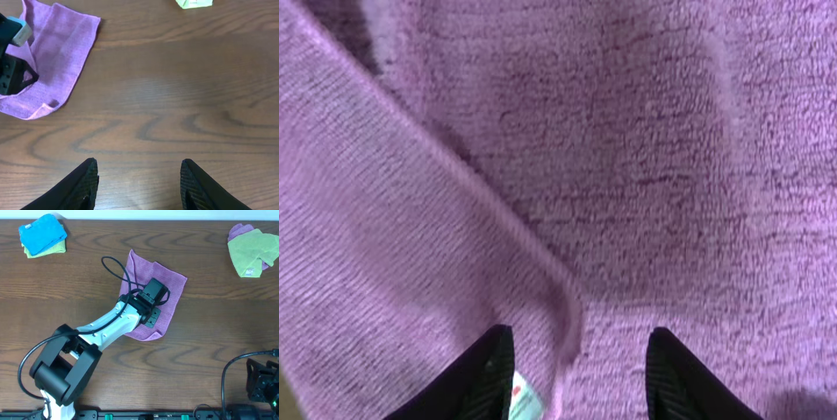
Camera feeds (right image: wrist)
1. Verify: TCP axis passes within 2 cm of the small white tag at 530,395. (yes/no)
no
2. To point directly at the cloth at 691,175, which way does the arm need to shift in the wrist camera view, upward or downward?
up
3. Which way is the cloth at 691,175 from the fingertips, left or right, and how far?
right: 3.6 cm
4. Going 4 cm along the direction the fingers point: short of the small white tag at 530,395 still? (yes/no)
no
